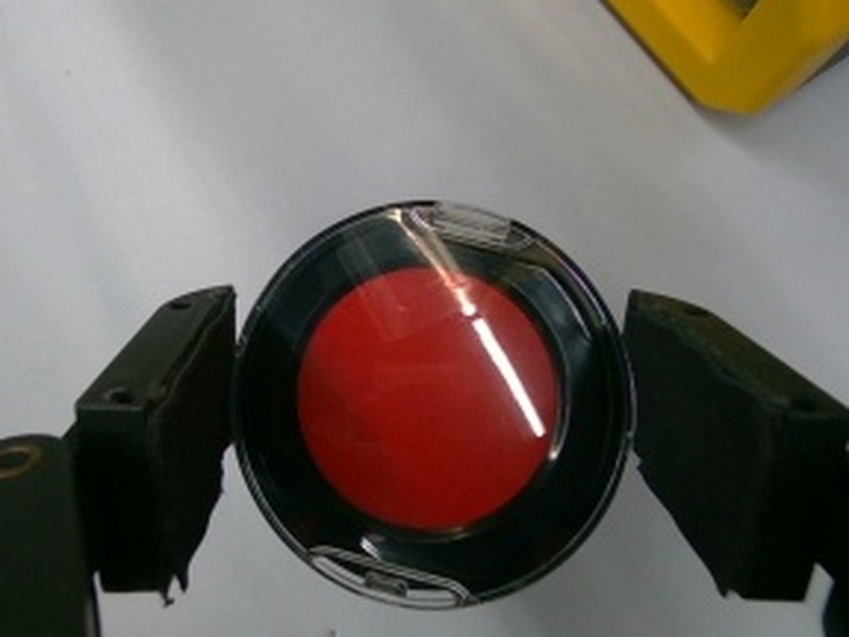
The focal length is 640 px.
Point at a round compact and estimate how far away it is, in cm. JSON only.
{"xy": [431, 405], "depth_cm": 8.2}
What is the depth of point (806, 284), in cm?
17.3
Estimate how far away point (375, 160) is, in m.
0.194
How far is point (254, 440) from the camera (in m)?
0.083
